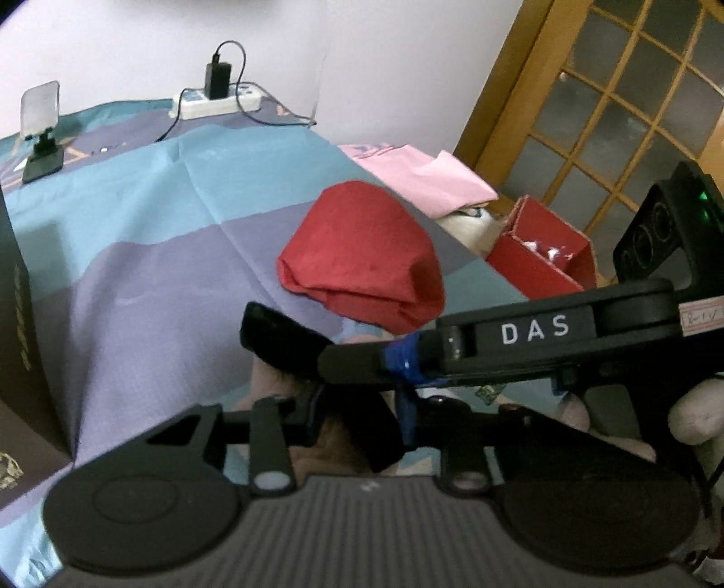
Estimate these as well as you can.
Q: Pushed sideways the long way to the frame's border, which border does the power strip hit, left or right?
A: right
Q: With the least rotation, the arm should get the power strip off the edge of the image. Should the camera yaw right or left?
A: right
